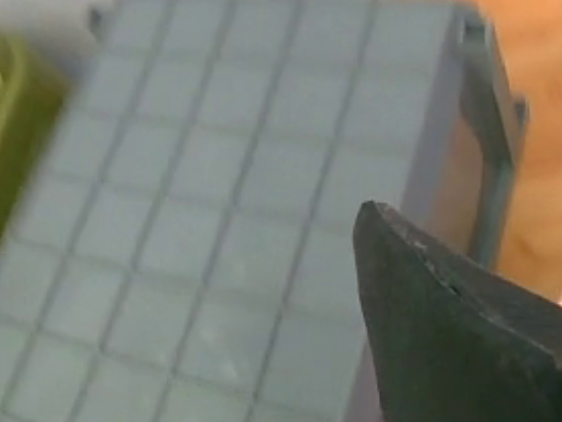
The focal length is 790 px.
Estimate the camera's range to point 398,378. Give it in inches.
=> 5.0
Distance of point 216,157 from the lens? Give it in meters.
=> 0.483
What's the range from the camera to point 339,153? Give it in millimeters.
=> 453
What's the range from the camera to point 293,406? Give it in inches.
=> 15.9
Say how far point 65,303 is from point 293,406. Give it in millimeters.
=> 159
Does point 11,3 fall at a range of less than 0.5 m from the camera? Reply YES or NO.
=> NO
